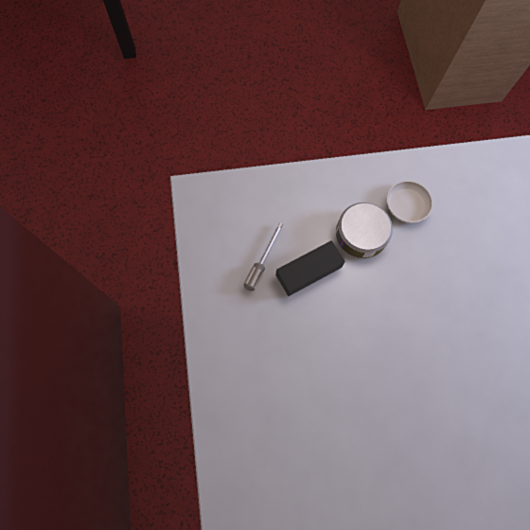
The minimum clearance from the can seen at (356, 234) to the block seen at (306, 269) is 15 mm.
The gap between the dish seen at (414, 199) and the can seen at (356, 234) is 14 mm.
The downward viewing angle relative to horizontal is 72°.
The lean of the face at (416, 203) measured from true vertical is 90°.
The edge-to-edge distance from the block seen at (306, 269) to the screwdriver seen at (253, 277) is 18 mm.
